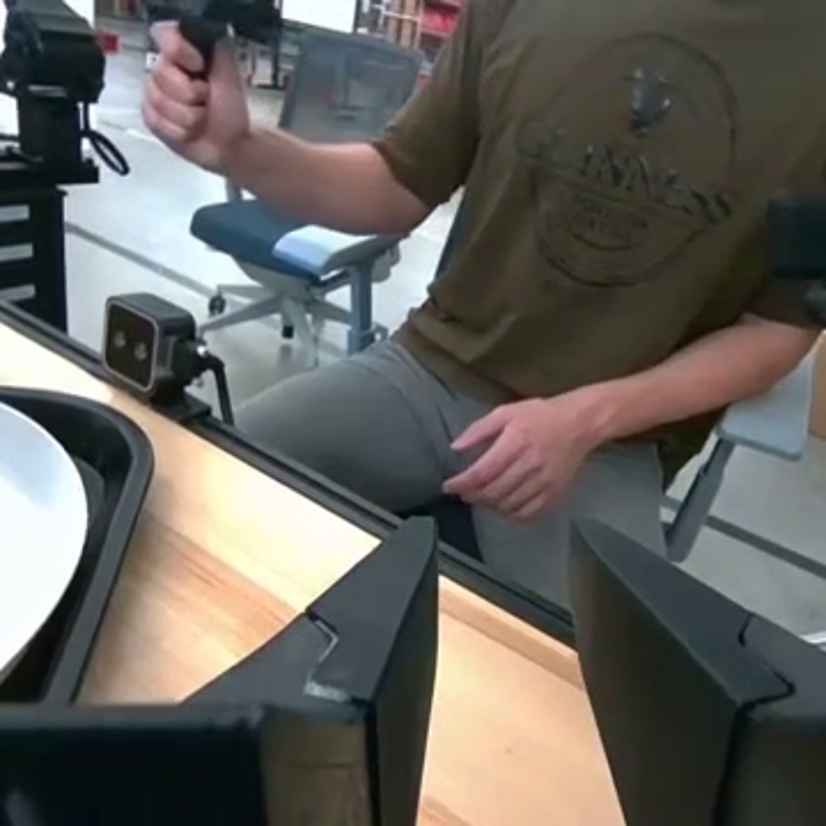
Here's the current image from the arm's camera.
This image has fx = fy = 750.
Range to the tray located at <102, 439>?
[1] 25.0 cm
[2] 35.8 cm
[3] 17.4 cm
[4] 51.3 cm
=> 2
In this wrist-cam shot, is the tray located at <102, 439> on the left or the right side of the fingers?
[1] left
[2] right
=> 1
